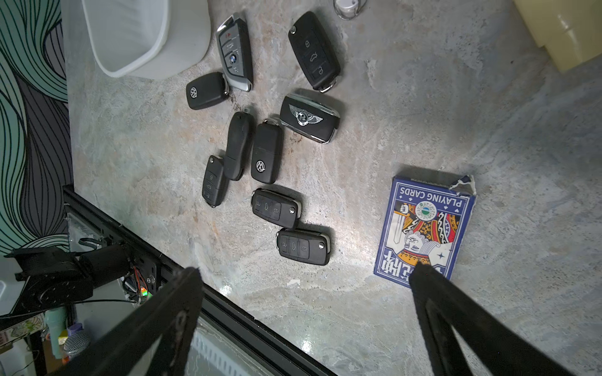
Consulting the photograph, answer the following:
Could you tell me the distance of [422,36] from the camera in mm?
182

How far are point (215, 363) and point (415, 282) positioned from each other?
39.4 cm

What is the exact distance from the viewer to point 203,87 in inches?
10.56

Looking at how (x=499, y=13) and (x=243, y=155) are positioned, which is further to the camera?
(x=243, y=155)

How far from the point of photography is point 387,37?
193 millimetres

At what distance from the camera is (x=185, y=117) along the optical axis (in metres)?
0.31

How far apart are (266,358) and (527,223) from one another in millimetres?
325

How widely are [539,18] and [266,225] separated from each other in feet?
0.93

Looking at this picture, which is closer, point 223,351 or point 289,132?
point 289,132

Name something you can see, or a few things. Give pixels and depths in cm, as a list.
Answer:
- loose keys (267, 152): 23.8 cm
- playing cards (423, 228): 17.7 cm

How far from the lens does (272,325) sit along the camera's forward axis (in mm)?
275

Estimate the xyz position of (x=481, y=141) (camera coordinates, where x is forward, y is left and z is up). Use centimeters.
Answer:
(17.2, -14.5, 3.5)

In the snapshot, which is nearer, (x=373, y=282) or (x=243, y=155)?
(x=373, y=282)

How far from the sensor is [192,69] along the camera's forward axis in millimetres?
296

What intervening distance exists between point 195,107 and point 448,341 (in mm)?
319

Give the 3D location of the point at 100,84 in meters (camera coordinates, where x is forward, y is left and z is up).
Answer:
(0.397, 0.383, 0.179)

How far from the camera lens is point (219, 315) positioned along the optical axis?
318mm

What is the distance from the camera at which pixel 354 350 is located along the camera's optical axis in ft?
0.76
